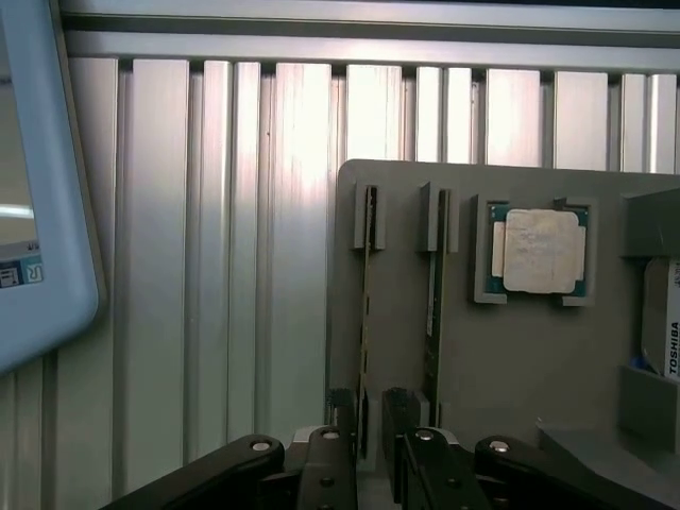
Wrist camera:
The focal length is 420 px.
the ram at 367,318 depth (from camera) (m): 0.224
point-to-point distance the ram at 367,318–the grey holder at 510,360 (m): 0.083
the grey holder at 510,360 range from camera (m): 0.229
